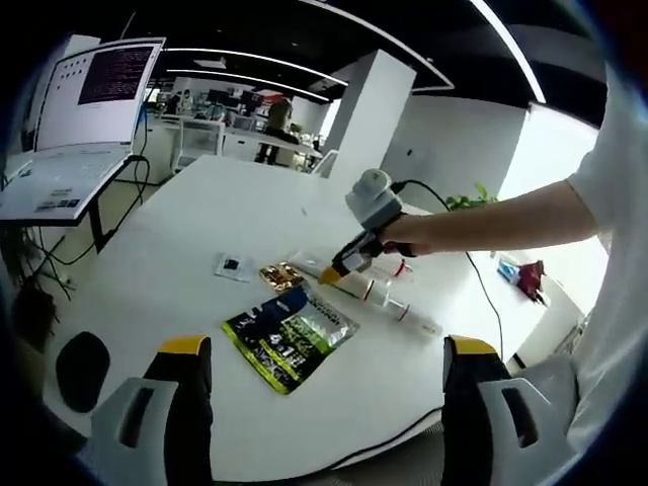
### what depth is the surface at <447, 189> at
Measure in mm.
2638 mm.

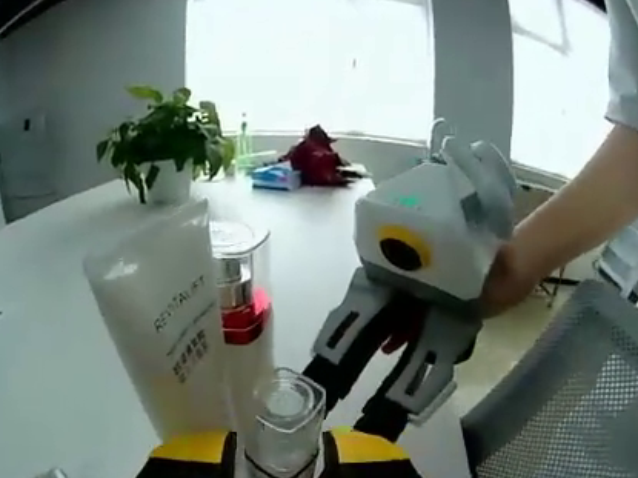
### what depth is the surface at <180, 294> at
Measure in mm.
97 mm.

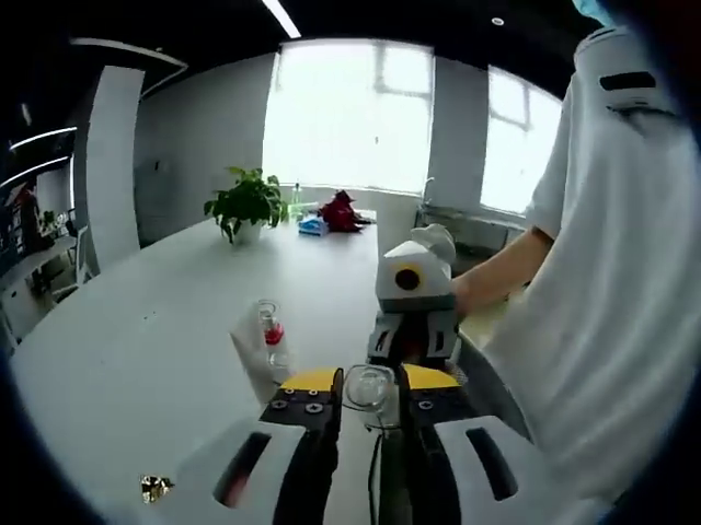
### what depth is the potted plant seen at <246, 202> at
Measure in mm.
896 mm.

